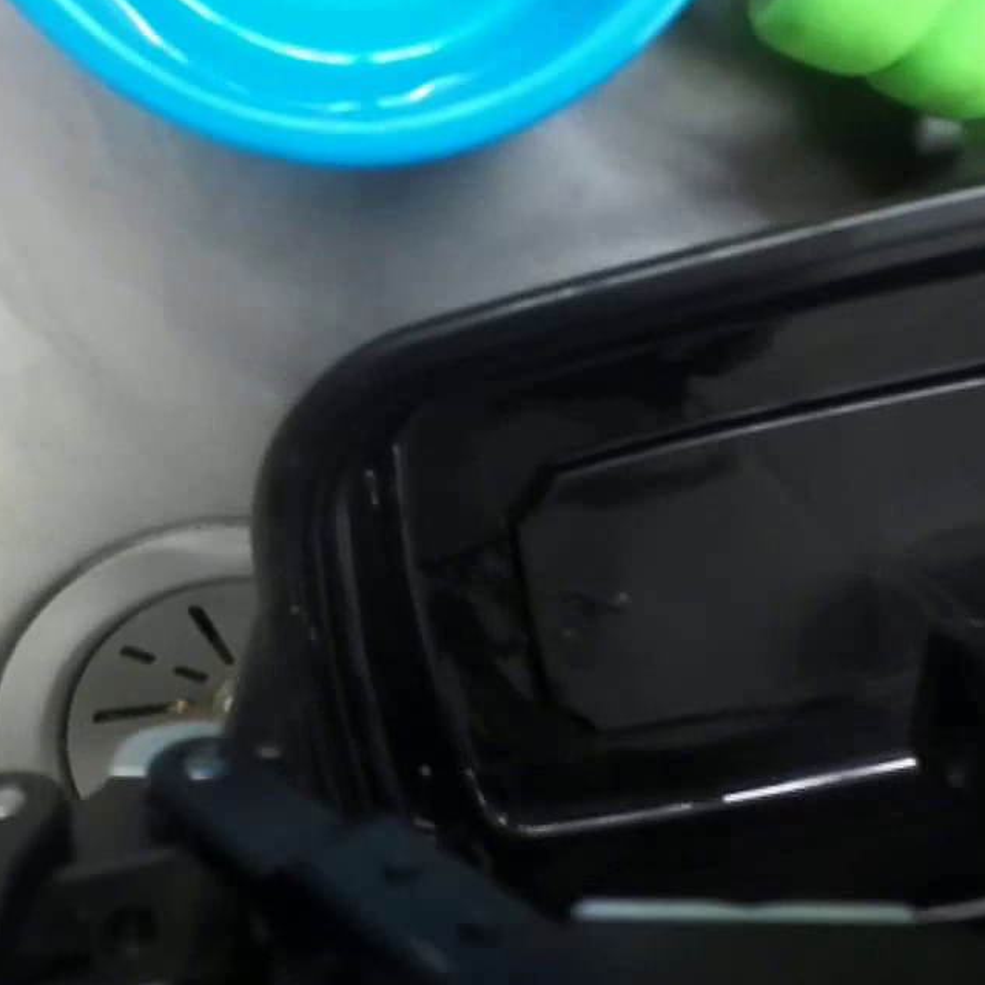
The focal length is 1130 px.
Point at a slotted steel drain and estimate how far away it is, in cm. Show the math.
Position in the image: (119, 672)
Opposite edges: (81, 573), (159, 727)
Apparent size = √((159 - 81)² + (727 - 573)²) = 173 px
Real size ≈ 3.7 cm
Depth = focal length · real size / apparent size = 1130 · 3.7 / 173 = 24.2 cm
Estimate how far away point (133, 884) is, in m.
0.112
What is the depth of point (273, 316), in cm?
20.8
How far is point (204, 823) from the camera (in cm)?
10.6
